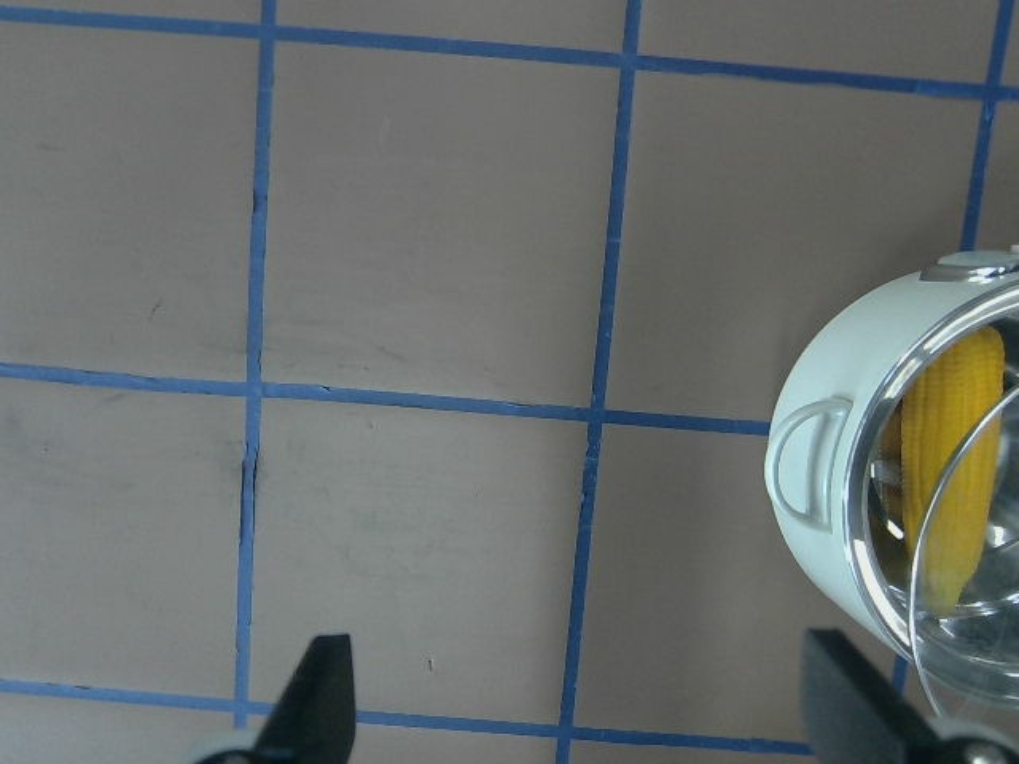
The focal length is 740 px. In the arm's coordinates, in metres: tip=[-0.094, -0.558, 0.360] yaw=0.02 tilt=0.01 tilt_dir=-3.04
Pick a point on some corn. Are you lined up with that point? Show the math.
Corn: at (957, 389)
Spot straight below the gripper: (537, 412)
Gap right in the picture ≈ 0.237 m
Gap up in the picture ≈ 0.025 m
Picture right, in the arm's axes = (cos(yaw), sin(yaw)) = (cos(0.02), sin(0.02)) = (1.000, 0.020)
Picture up, in the arm's axes = (-sin(yaw), cos(yaw)) = (-0.020, 1.000)
Move = gap right × picture right + gap up × picture up = 0.237 × (1.000, 0.020) + 0.025 × (-0.020, 1.000) = (0.236, 0.030) m
New position = tip + move = (-0.094, -0.558) + (0.236, 0.030) = (0.142, -0.528) m
Length of the move = √(0.236² + 0.030²) = 0.238 m
Lined up (within 0.02 m)? 0.238 ≥ 0.02, so no
